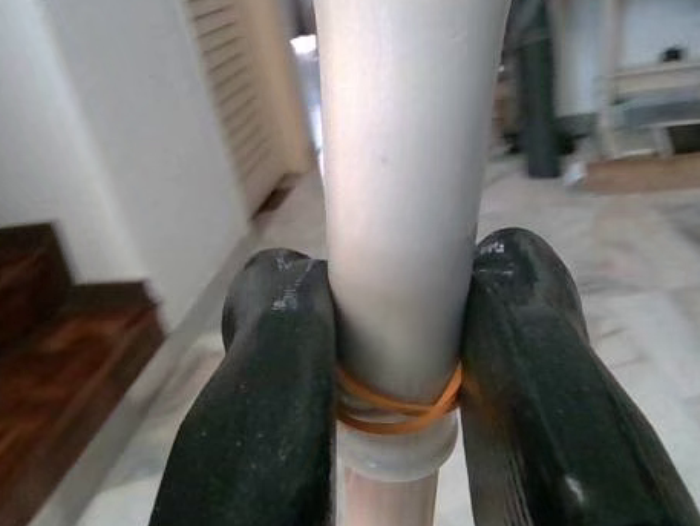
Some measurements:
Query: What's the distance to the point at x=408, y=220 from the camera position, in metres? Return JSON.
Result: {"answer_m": 0.076}
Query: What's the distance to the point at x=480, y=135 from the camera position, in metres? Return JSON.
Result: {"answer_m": 0.078}
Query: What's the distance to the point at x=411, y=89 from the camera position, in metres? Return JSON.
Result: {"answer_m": 0.068}
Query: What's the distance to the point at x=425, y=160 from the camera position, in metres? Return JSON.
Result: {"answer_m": 0.073}
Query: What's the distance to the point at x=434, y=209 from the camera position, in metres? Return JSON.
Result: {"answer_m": 0.076}
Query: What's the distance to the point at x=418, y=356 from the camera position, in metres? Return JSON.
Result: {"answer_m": 0.085}
